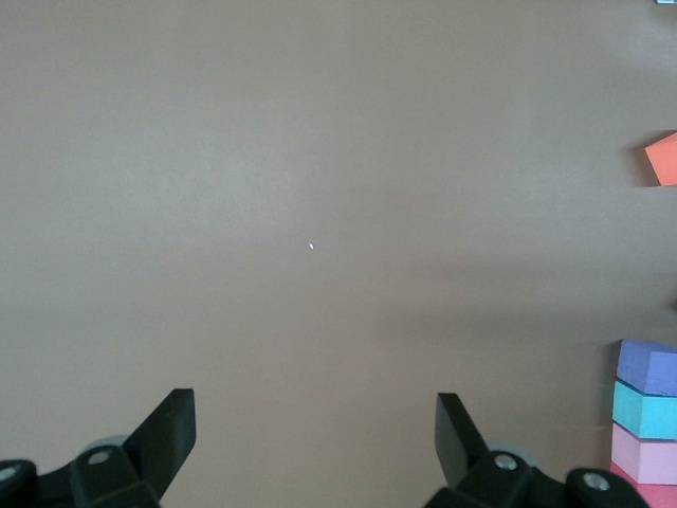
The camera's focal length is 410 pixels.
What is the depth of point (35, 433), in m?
0.65
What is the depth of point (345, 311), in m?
0.62
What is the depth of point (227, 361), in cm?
63.2
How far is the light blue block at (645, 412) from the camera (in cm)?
57.8
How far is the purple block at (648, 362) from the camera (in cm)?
59.9
